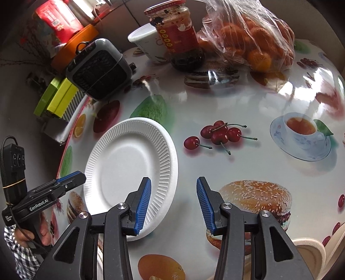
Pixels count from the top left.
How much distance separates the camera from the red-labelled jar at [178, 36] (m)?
About 0.15 metres.

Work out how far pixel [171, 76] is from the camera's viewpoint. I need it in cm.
I'd say 22 centimetres.

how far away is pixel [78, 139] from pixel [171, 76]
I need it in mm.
I get 272 millimetres.

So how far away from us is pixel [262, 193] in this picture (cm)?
It's 11 centimetres away.

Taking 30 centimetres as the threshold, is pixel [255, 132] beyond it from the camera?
No

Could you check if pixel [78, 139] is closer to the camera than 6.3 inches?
No

